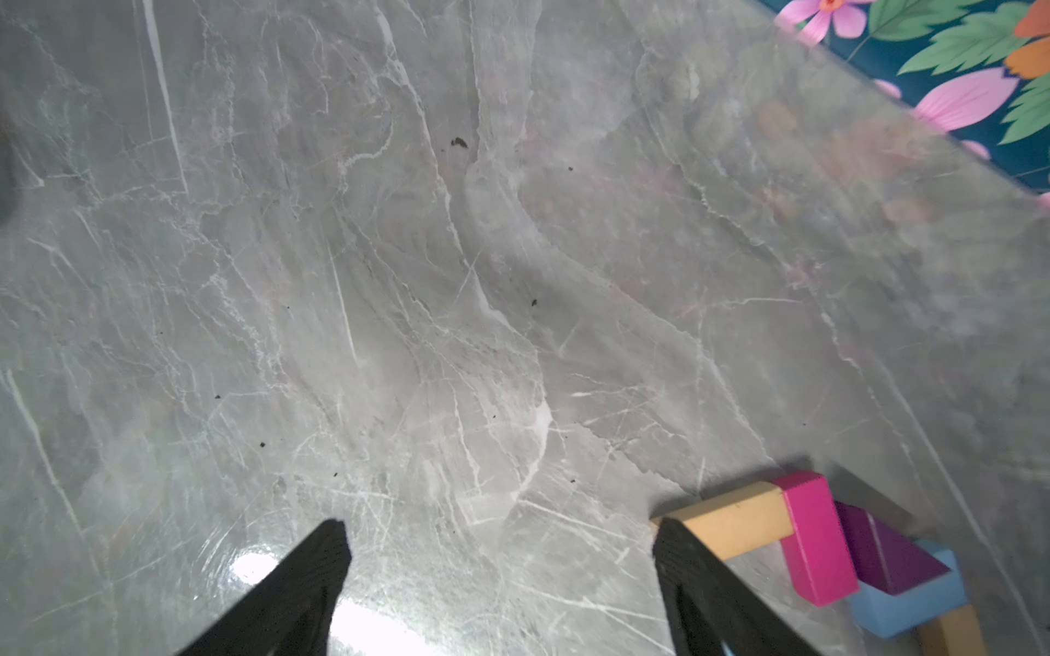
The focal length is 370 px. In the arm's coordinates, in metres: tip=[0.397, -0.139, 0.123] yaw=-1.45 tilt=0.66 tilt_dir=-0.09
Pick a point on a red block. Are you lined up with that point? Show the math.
Red block: pixel (818, 558)
Spot straight below the gripper: (478, 463)
Gap right in the image ~ 0.189 m
Gap up in the image ~ -0.051 m
Image right, in the arm's axes = (cos(yaw), sin(yaw)) = (cos(-1.45), sin(-1.45)) = (0.121, -0.993)
Image up, in the arm's axes = (-sin(yaw), cos(yaw)) = (0.993, 0.121)
Move = gap right * image right + gap up * image up = 0.189 * (0.121, -0.993) + (-0.051) * (0.993, 0.121) = (-0.028, -0.194) m
Goal = tip + move = (0.397, -0.139) + (-0.028, -0.194) = (0.369, -0.333) m
Length of the move = sqrt((-0.028)**2 + (-0.194)**2) = 0.196 m
Lined up (within 0.02 m)? 0.196 >= 0.02, so no
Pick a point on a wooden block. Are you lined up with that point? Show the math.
Wooden block: pixel (741, 520)
Spot straight below the gripper: (478, 463)
Gap right in the image ~ 0.145 m
Gap up in the image ~ -0.031 m
Image right, in the arm's axes = (cos(yaw), sin(yaw)) = (cos(-1.45), sin(-1.45)) = (0.121, -0.993)
Image up, in the arm's axes = (-sin(yaw), cos(yaw)) = (0.993, 0.121)
Move = gap right * image right + gap up * image up = 0.145 * (0.121, -0.993) + (-0.031) * (0.993, 0.121) = (-0.013, -0.148) m
Goal = tip + move = (0.397, -0.139) + (-0.013, -0.148) = (0.384, -0.287) m
Length of the move = sqrt((-0.013)**2 + (-0.148)**2) = 0.149 m
Lined up (within 0.02 m)? 0.149 >= 0.02, so no
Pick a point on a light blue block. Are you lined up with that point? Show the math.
Light blue block: pixel (887, 613)
Spot straight below the gripper: (478, 463)
Gap right in the image ~ 0.229 m
Gap up in the image ~ -0.080 m
Image right, in the arm's axes = (cos(yaw), sin(yaw)) = (cos(-1.45), sin(-1.45)) = (0.121, -0.993)
Image up, in the arm's axes = (-sin(yaw), cos(yaw)) = (0.993, 0.121)
Move = gap right * image right + gap up * image up = 0.229 * (0.121, -0.993) + (-0.080) * (0.993, 0.121) = (-0.052, -0.237) m
Goal = tip + move = (0.397, -0.139) + (-0.052, -0.237) = (0.345, -0.376) m
Length of the move = sqrt((-0.052)**2 + (-0.237)**2) = 0.243 m
Lined up (within 0.02 m)? 0.243 >= 0.02, so no
